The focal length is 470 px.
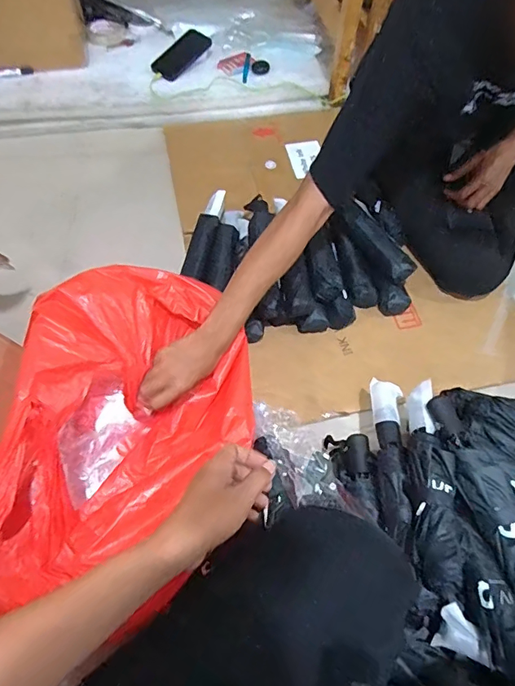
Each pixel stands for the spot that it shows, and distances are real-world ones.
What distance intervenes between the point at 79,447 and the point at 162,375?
0.184m

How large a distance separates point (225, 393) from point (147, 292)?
0.652ft

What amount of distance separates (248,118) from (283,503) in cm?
96.8

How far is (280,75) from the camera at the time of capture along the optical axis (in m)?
1.234

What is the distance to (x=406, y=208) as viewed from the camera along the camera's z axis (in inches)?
38.86

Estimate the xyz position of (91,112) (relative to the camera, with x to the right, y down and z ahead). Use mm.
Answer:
(-402, -559, 1140)

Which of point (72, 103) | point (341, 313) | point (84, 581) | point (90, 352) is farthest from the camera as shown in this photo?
point (72, 103)

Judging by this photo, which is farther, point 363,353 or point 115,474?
point 363,353

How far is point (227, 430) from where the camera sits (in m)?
0.689

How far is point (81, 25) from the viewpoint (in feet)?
3.856

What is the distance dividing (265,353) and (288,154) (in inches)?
22.29

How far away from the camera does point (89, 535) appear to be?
62.6cm

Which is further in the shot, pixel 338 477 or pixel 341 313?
pixel 341 313

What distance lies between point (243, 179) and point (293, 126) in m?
0.212

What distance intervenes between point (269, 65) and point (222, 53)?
13.0cm

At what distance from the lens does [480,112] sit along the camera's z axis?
88.2 cm

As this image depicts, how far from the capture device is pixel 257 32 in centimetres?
126.4

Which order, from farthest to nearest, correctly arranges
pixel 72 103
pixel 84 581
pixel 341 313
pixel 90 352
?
pixel 72 103 → pixel 341 313 → pixel 90 352 → pixel 84 581

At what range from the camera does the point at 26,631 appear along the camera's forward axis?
0.355 metres

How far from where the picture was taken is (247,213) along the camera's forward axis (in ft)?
3.362

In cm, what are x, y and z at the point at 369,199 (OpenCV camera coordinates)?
(24.5, -31.5, 102.8)

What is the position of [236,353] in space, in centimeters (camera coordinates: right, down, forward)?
(-3.3, 1.6, 75.3)

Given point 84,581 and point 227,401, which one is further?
point 227,401
